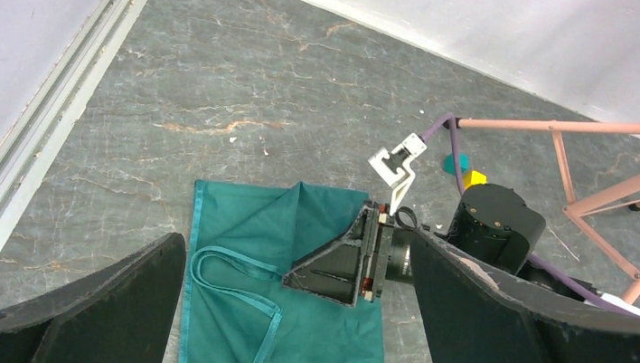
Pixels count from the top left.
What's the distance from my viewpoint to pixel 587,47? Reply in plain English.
The distance from the camera to pixel 587,47 is 0.721 metres.
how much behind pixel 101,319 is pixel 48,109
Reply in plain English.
In this image, pixel 48,109 is behind pixel 101,319 by roughly 0.377 metres.
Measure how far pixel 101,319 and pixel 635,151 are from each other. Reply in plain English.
In the real scene, pixel 101,319 and pixel 635,151 are separated by 1.011 metres, point to point.
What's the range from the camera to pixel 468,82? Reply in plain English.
Relative to the camera, pixel 468,82 sits at a depth of 0.737 metres.
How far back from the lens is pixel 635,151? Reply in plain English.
The picture puts pixel 635,151 at a depth of 0.819 metres.
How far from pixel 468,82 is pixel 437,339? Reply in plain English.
A string stretched from pixel 437,339 to pixel 468,82 would measure 0.699 metres.
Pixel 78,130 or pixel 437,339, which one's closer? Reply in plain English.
Between pixel 437,339 and pixel 78,130, the one more in the foreground is pixel 437,339.
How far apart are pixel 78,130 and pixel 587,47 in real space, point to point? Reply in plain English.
Between pixel 78,130 and pixel 587,47, the distance is 0.830 metres.
